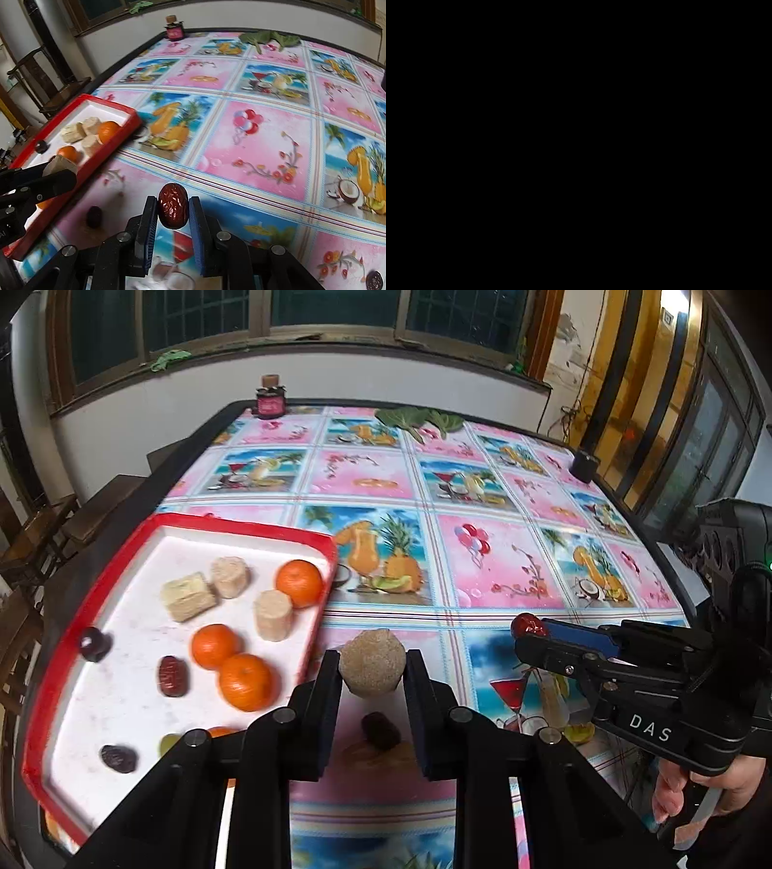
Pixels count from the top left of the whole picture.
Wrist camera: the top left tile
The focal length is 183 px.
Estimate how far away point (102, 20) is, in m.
1.406
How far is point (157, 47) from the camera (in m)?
0.519
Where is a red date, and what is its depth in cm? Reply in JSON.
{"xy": [172, 205], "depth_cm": 11.5}
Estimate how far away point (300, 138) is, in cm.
18.4
